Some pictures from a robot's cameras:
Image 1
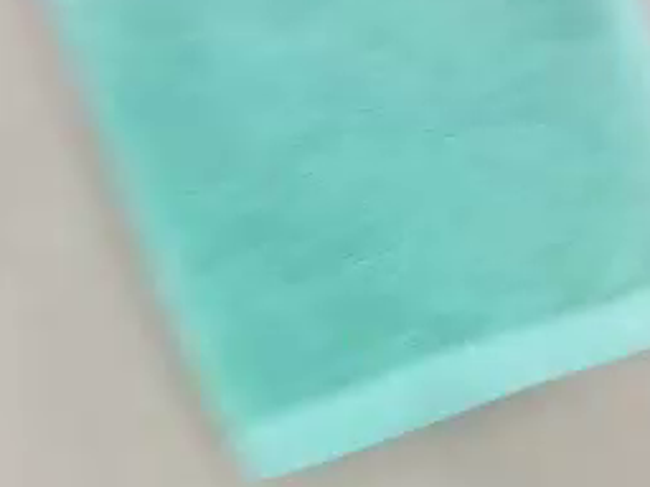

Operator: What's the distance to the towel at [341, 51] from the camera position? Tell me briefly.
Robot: 27.6 cm from the camera.
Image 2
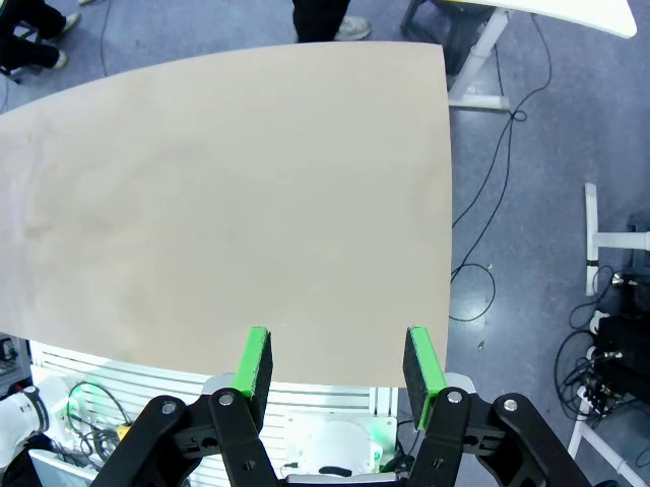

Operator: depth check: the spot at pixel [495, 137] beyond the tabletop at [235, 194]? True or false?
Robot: True
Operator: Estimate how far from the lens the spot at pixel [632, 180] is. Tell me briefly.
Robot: 131.2 cm from the camera.
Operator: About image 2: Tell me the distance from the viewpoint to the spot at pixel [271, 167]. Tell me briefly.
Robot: I'd say 60.2 cm.
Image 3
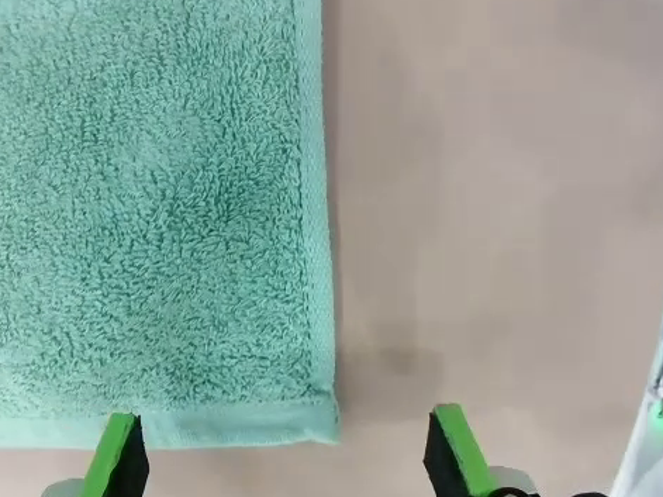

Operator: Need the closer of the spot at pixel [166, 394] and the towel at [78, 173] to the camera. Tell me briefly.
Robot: The towel at [78, 173].
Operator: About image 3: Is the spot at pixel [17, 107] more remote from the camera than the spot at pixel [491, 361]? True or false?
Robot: False
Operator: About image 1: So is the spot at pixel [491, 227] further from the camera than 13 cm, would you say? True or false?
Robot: True
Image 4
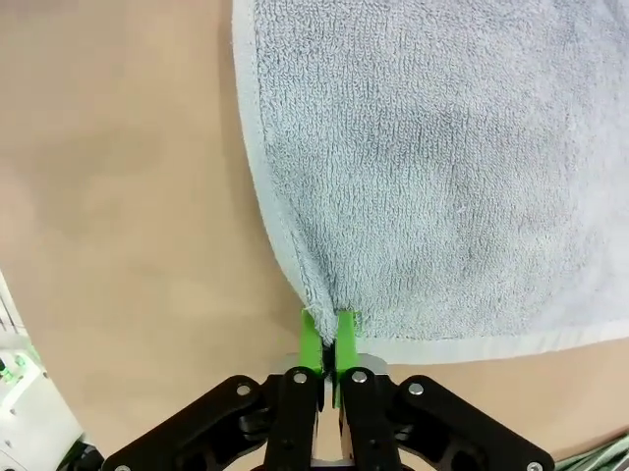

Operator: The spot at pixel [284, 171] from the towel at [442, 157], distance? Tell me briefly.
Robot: The distance is about 5.6 cm.
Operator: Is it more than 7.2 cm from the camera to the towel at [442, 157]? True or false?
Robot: True
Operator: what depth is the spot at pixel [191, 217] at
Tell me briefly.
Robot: I'd estimate 13.4 cm.
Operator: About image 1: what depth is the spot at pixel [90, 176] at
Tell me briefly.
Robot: 28.1 cm.
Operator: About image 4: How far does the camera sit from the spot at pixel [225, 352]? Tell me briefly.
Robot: I'd say 16.5 cm.
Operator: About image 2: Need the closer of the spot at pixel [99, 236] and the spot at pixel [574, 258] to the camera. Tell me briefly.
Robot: The spot at pixel [99, 236], I think.
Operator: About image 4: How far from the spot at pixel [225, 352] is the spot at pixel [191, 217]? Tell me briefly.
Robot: Approximately 7.1 cm.
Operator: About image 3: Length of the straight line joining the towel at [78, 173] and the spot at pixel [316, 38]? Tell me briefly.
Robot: Just about 7.7 cm.
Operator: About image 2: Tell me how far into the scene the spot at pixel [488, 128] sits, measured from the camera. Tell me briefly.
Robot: Somewhere near 140.1 cm.
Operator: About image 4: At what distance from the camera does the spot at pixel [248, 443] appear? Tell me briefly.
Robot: Its depth is about 9.7 cm.
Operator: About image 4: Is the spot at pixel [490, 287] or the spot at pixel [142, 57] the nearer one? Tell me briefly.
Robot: The spot at pixel [142, 57] is in front.
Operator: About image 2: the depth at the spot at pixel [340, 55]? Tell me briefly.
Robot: Roughly 58.5 cm from the viewpoint.
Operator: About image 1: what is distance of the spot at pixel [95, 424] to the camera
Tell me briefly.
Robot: The camera is 29.1 cm from the spot at pixel [95, 424].
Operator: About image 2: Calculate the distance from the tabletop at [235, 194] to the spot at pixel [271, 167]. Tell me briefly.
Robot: It comes to 7.7 cm.
